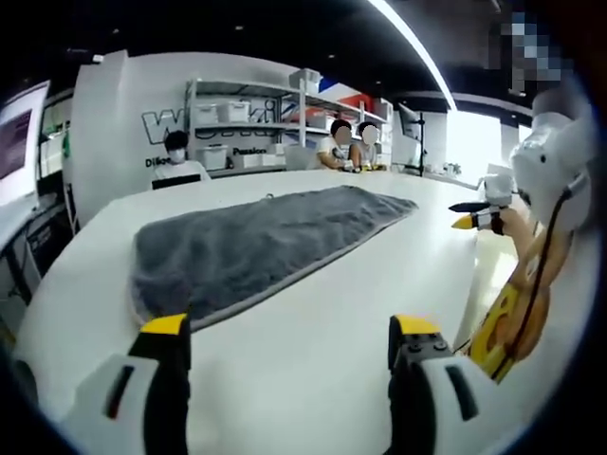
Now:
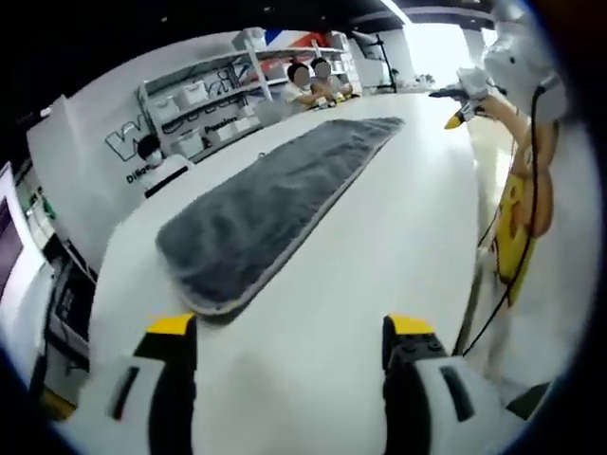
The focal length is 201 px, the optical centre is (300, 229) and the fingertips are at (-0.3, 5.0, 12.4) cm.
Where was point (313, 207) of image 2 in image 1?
[290, 268]
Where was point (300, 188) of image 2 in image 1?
[287, 244]
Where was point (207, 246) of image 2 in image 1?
[174, 263]
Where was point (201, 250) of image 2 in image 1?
[168, 263]
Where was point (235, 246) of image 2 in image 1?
[198, 276]
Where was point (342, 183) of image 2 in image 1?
[332, 253]
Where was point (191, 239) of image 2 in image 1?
[166, 248]
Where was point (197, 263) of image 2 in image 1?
[159, 273]
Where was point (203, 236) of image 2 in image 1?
[176, 251]
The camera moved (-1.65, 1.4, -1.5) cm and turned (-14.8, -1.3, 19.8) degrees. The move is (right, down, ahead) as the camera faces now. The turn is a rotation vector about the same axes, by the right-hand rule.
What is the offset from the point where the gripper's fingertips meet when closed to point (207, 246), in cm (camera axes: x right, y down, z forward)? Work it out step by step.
Same point in image 1: (174, 263)
Lens distortion: too large to triangulate
Estimated depth ≈ 25.1 cm
Right of the camera ≈ -12.6 cm
Down from the camera ≈ 2.4 cm
Offset = (right, down, depth) - fingertips = (-12.6, 2.4, 25.1) - (-0.3, 5.0, 12.4) = (-12.3, -2.6, 12.7) cm
Between the fingers? no
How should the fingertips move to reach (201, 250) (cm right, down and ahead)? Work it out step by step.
Same point in image 1: (168, 263)
Lens distortion: too large to triangulate
Estimated depth ≈ 24.7 cm
Right of the camera ≈ -13.3 cm
Down from the camera ≈ 2.9 cm
Offset = (right, down, depth) - fingertips = (-13.3, 2.9, 24.7) - (-0.3, 5.0, 12.4) = (-13.0, -2.1, 12.3) cm
Between the fingers? no
